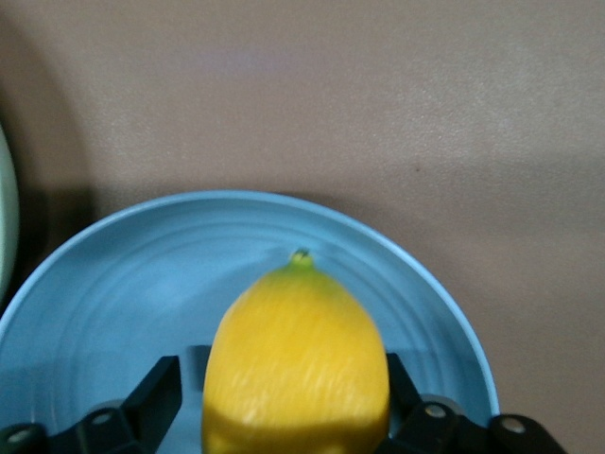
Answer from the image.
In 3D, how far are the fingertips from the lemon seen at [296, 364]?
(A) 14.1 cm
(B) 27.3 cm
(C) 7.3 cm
C

